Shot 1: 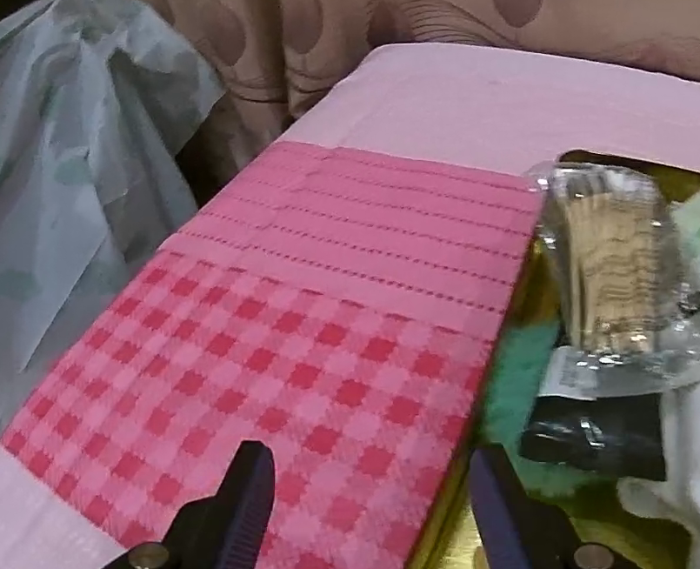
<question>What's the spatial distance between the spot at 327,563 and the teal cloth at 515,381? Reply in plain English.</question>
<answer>Straight line: 3.9in.</answer>
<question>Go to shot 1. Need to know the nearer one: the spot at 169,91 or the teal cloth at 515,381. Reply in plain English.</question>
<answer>The teal cloth at 515,381 is closer to the camera.</answer>
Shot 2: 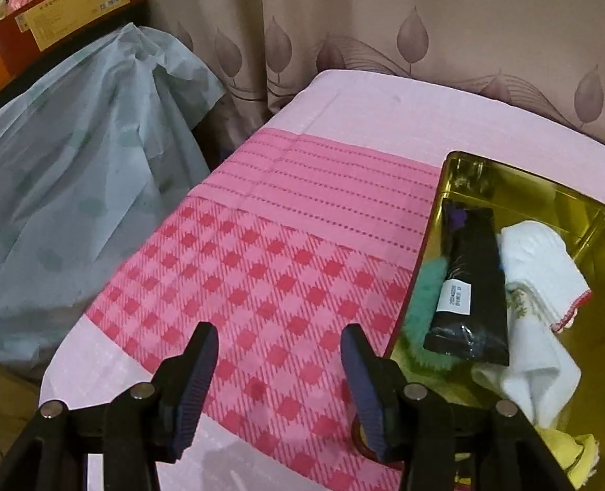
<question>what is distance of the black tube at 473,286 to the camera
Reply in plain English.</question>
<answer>Somewhere near 6.6in.</answer>
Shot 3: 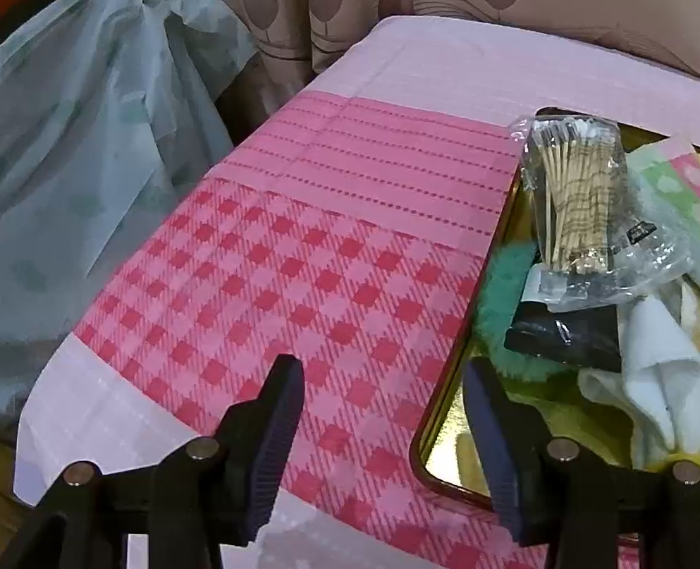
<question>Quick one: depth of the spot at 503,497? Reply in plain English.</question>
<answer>Roughly 3.0in.</answer>
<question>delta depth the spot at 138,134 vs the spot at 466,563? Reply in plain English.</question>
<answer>The spot at 138,134 is farther by 17.3in.</answer>
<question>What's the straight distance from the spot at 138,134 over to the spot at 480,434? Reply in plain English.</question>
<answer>Estimated: 26.1in.</answer>
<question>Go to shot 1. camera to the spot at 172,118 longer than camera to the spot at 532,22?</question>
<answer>yes</answer>
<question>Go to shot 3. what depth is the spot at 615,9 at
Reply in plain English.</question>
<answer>12.9in or so.</answer>
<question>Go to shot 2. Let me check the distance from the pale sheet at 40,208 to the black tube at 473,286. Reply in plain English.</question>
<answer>That's roughly 27.4in.</answer>
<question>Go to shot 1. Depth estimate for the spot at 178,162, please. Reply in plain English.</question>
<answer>I'd estimate 35.3in.</answer>
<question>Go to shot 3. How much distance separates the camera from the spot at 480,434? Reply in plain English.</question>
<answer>It's roughly 3.9in from the lens.</answer>
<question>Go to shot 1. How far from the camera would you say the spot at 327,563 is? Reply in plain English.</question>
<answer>7.1in or so.</answer>
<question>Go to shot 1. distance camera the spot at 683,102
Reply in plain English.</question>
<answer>The depth is 14.2in.</answer>
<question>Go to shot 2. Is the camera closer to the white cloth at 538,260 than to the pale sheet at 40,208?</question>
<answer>yes</answer>
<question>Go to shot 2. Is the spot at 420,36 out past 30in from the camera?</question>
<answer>no</answer>
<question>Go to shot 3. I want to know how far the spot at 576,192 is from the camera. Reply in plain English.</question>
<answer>Roughly 7.1in.</answer>
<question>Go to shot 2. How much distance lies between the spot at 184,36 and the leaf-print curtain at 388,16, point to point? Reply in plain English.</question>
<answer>Around 18.1in, point to point.</answer>
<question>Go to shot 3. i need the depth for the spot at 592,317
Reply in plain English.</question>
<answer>Roughly 6.2in.</answer>
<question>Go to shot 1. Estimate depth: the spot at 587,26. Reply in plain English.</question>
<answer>Roughly 16.4in.</answer>
